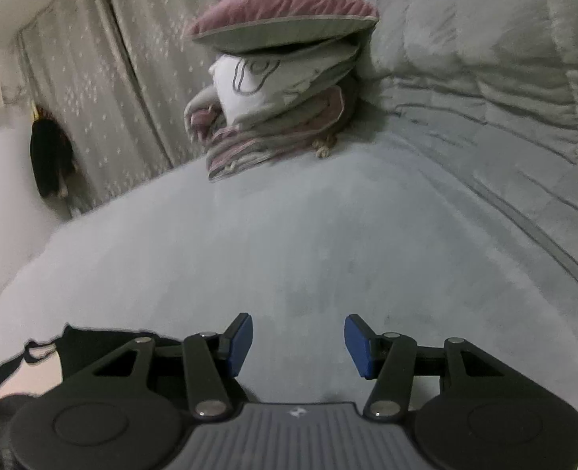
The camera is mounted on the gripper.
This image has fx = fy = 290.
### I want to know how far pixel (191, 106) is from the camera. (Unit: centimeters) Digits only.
83.9

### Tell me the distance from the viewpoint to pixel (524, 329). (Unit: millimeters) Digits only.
146

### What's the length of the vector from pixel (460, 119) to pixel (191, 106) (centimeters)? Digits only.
78.3

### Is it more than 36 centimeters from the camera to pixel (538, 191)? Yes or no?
No

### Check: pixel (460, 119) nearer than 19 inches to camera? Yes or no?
Yes

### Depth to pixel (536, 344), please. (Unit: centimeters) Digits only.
13.2

